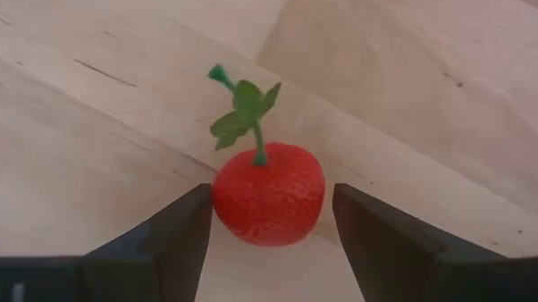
how do i move the hand so it points straight at the green stem seen at (261, 160), left/right and up/down
Left: 0.6 cm, then up: 1.5 cm.
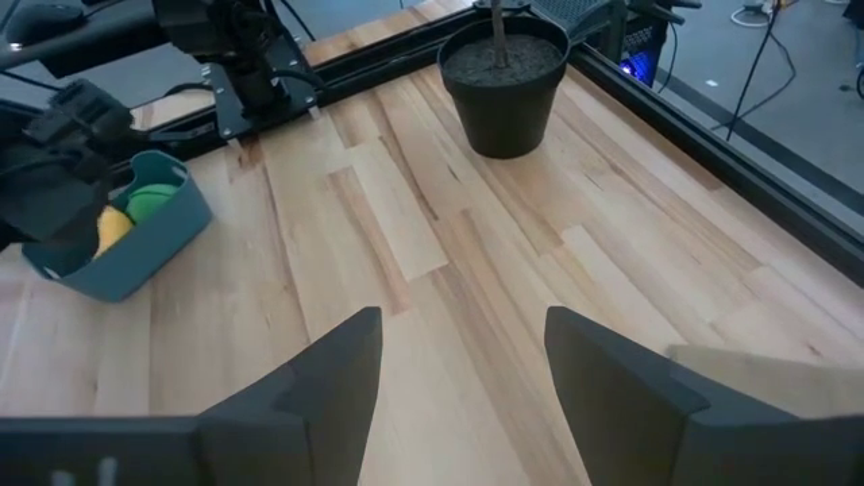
how do i move the hand so it points straight at the dark pot seen at (505, 112), left/right and up/down
A: left: 5.8 cm, then up: 3.0 cm
B: left: 5.8 cm, then down: 3.0 cm
C: right: 5.8 cm, then down: 3.0 cm
D: right: 5.8 cm, then up: 3.0 cm
D
